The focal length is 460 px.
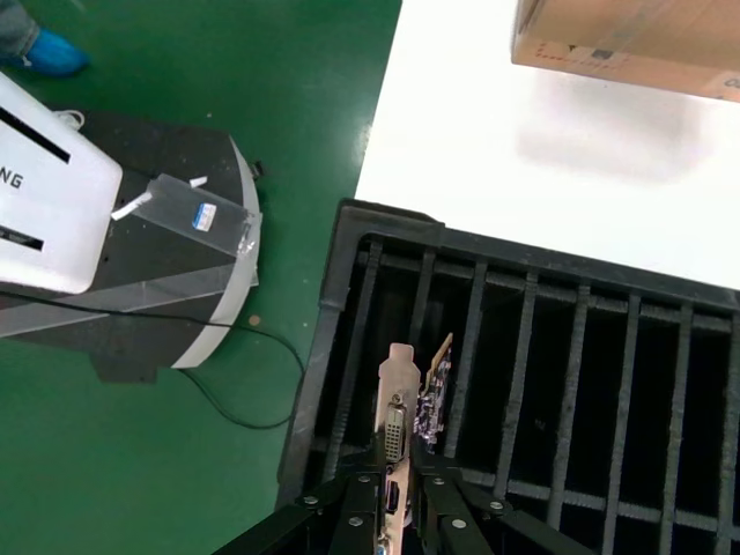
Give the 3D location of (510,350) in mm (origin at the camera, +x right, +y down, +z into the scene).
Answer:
(108, 55, 353)

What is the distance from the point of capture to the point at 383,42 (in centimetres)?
122.0

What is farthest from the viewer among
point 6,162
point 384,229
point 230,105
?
point 230,105

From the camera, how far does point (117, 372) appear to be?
107.5cm

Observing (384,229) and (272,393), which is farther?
(272,393)

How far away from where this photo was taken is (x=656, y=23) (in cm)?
41.5

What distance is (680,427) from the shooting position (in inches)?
12.67

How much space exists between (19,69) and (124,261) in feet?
2.427

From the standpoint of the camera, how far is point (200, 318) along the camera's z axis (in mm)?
881

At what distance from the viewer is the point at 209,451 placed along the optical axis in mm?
1053

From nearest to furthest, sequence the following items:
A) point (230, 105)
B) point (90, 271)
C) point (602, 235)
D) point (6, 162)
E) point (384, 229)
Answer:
point (384, 229)
point (602, 235)
point (6, 162)
point (90, 271)
point (230, 105)

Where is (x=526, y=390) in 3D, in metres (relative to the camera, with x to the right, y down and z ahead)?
(0.120, 0.085, 0.351)

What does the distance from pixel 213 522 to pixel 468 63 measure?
106.9 centimetres

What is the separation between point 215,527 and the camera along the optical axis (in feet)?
3.384

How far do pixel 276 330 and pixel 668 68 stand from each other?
89.2 cm

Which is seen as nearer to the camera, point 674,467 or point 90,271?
point 674,467

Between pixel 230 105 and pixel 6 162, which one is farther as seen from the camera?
pixel 230 105

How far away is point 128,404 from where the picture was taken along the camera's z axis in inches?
41.91

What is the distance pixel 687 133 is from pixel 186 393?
1.067 m

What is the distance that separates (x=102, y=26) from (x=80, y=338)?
0.887m

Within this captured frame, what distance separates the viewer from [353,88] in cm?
119.3

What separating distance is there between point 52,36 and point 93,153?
0.616m

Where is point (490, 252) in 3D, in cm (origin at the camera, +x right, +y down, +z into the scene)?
(8.3, -2.0, 31.7)
